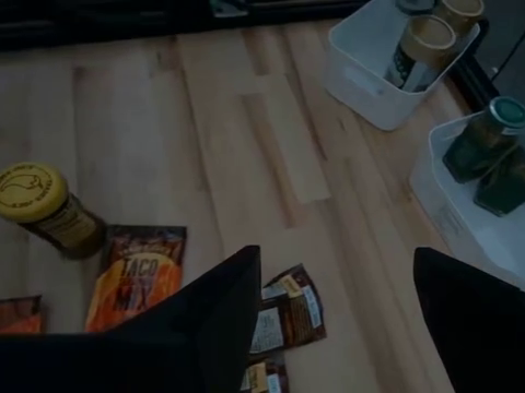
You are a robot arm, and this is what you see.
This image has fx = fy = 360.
From the camera's view, which side of the orange-and-brown foil packet @ (139, 278) should I push, right or left, to slide it away from the yellow-lidded jar @ (33, 201)?
[A] right [B] left
B
Dragging the mouse pointer from the green jar @ (485, 142) to the yellow-lidded jar @ (33, 201) in this image, which way would it move, right or left?
[A] right [B] left
B
Suppose the green jar @ (485, 142) stays put and the orange-and-brown foil packet @ (139, 278) gets nudged toward it. Seen from the camera, does the orange-and-brown foil packet @ (139, 278) slide left or right?
[A] left [B] right
B
If the camera focused exactly on the yellow-lidded jar @ (33, 201), would the green jar @ (485, 142) be blurred because it lies in front of the focus or behind the focus?
[A] behind the focus [B] in front of the focus
A
Would the green jar @ (485, 142) lead if the green jar @ (485, 142) and the yellow-lidded jar @ (33, 201) got reeled in toward the camera together?
[A] yes [B] no
B
